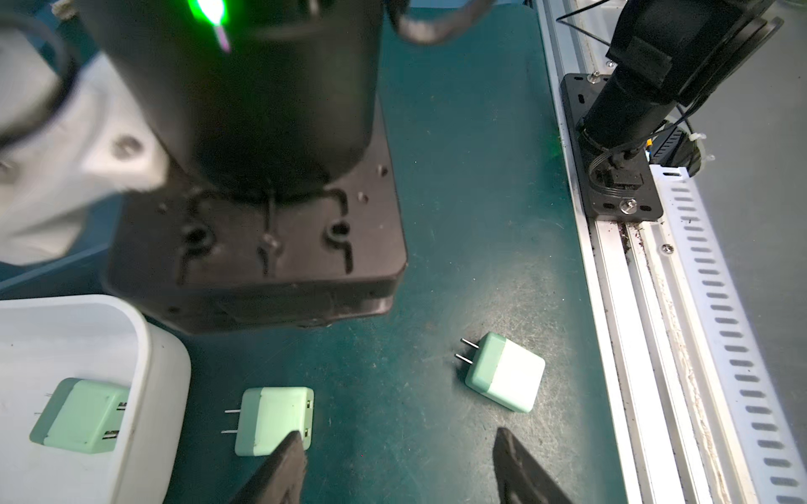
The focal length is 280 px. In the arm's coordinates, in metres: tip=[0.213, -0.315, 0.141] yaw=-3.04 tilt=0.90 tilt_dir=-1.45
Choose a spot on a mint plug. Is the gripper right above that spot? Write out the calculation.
Mint plug: pixel (273, 418)
Going straight down, the gripper lands at: (404, 417)
Offset right in the picture ≈ -0.087 m
Offset up in the picture ≈ 0.000 m
Picture right, in the arm's axes = (cos(yaw), sin(yaw)) = (cos(-3.04), sin(-3.04)) = (-0.995, -0.101)
Picture up, in the arm's axes = (-sin(yaw), cos(yaw)) = (0.101, -0.995)
Move = offset right * picture right + offset up * picture up = -0.087 * (-0.995, -0.101) + 0.000 * (0.101, -0.995) = (0.087, 0.009) m
Goal = tip + move = (0.213, -0.315) + (0.087, 0.009) = (0.300, -0.306) m
Length of the move = sqrt(0.087^2 + 0.009^2) = 0.087 m
Lined up (within 0.02 m)? 0.087 >= 0.02, so no
